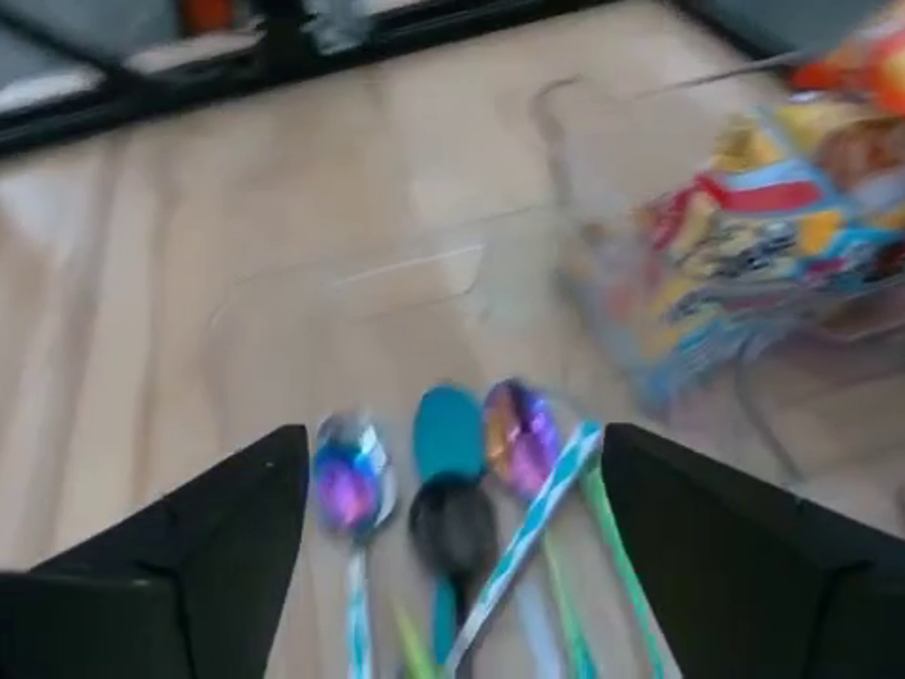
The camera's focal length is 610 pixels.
Which is the shorter reach from the fingertips, the snack bin at <770, 246> or the spoon bowls at <447, 470>? Format: JSON Answer: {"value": "spoon bowls"}
